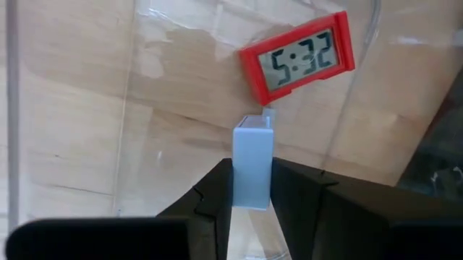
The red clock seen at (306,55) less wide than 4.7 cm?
yes
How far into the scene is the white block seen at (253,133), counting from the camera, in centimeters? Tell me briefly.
Somewhere near 9.5 cm.
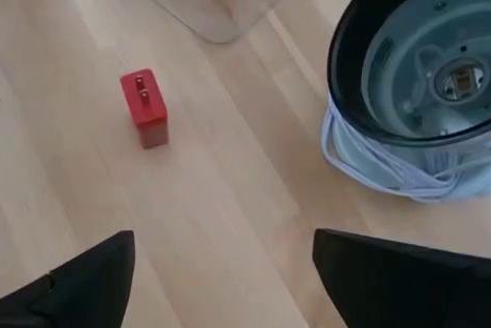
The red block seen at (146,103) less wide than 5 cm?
yes
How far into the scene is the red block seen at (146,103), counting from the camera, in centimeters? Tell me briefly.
Somewhere near 27.2 cm.
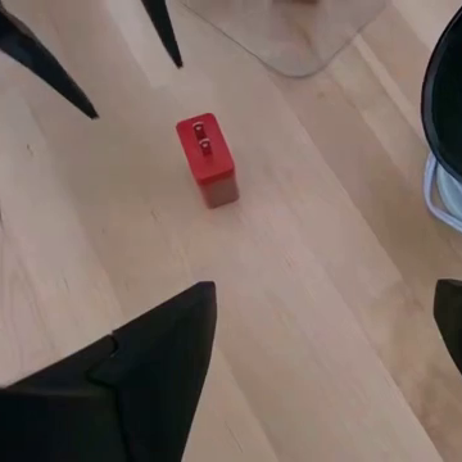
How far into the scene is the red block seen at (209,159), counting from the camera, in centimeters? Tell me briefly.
Somewhere near 27.4 cm.
